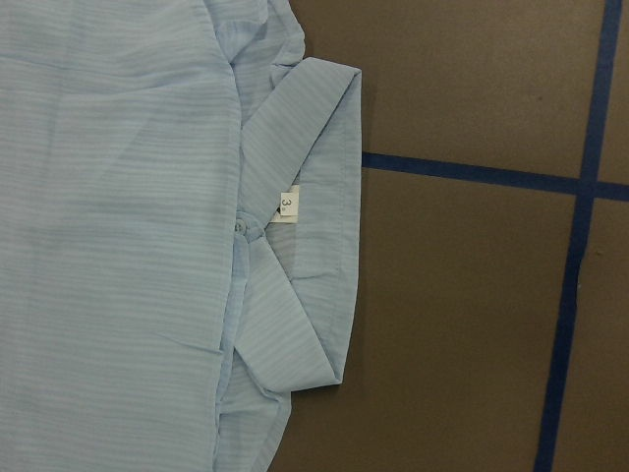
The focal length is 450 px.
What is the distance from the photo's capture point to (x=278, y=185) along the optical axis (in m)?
0.302

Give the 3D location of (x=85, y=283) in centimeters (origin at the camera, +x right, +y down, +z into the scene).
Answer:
(-16.2, 3.5, 32.0)

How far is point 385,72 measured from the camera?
0.296 meters

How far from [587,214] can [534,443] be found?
13.8 centimetres

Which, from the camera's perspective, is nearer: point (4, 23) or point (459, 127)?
point (459, 127)

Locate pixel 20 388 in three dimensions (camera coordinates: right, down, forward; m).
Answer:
(-0.207, 0.108, 0.317)

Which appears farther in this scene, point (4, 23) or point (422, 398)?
point (4, 23)

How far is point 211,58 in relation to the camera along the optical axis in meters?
0.318

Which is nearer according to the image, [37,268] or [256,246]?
[256,246]

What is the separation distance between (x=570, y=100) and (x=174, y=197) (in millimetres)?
261

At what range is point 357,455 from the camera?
0.283m

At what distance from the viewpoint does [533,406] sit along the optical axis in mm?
267

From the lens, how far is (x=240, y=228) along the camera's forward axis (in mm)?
304

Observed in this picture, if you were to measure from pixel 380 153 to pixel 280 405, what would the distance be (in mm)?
175

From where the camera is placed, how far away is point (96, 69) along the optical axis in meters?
0.336

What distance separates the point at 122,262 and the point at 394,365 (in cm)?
19.8

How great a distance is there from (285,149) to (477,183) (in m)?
0.124

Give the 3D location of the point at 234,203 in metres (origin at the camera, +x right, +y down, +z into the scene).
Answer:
(-0.055, -0.021, 0.306)

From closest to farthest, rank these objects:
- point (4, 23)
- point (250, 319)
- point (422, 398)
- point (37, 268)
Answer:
point (422, 398)
point (250, 319)
point (37, 268)
point (4, 23)

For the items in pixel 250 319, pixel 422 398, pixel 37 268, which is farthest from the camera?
pixel 37 268

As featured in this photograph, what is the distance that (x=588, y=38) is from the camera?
277mm

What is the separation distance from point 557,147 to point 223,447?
0.284 metres

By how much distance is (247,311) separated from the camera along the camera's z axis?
299 mm
